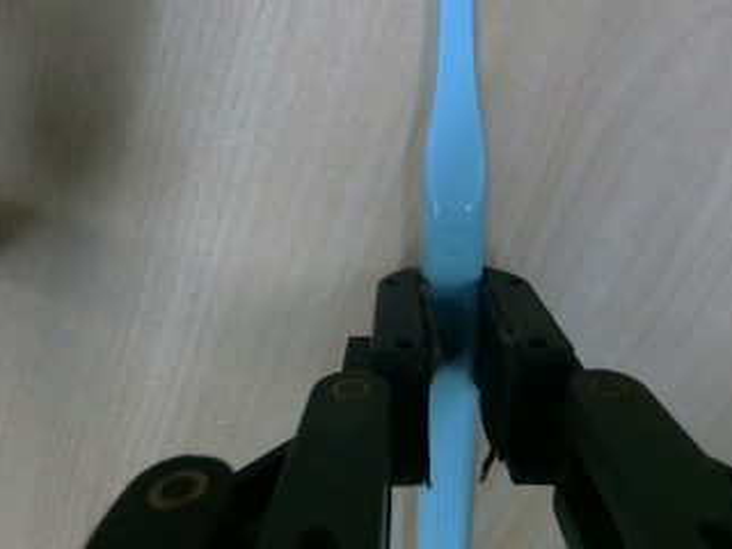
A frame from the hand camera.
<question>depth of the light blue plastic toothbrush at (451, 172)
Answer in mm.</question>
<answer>85 millimeters or so.</answer>
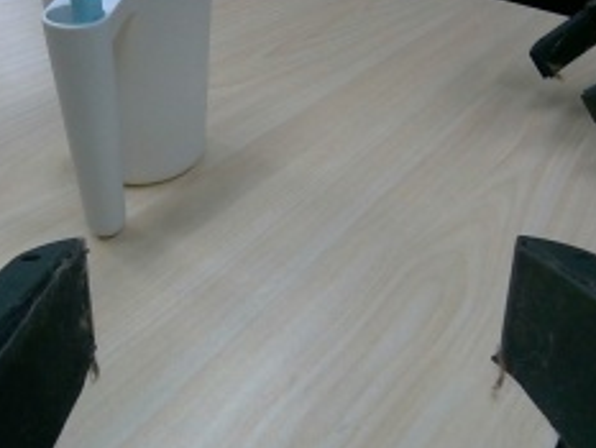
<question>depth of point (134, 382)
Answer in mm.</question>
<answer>186 millimeters or so.</answer>
